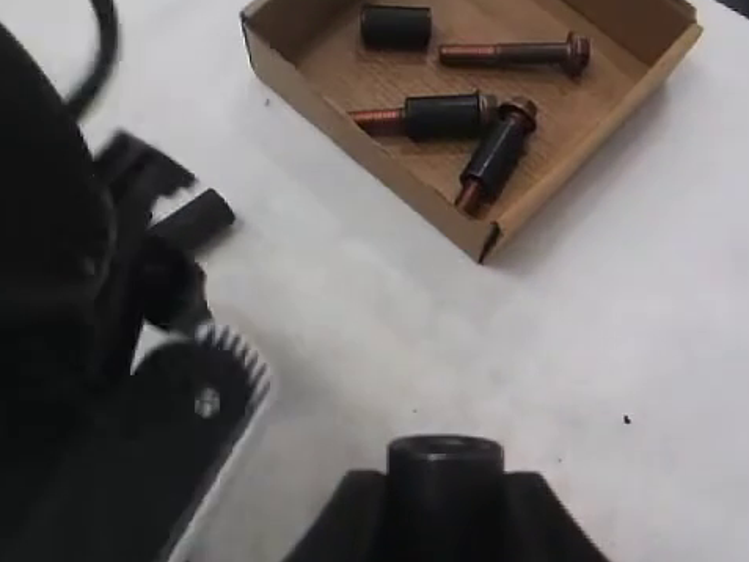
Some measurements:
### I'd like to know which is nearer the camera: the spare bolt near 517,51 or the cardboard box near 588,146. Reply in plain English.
The spare bolt near 517,51 and the cardboard box near 588,146 differ in depth, and the closer of them is the cardboard box.

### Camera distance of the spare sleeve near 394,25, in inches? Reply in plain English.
Along the camera's viewing axis, the spare sleeve near 394,25 is 15 in out.

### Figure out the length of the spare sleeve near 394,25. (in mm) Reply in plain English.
Taking its longest dimension, the spare sleeve near 394,25 measures about 34 mm.

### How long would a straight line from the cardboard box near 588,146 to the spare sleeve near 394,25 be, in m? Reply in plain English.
The spare sleeve near 394,25 lies at a distance from the cardboard box near 588,146 of about 0.12 m.

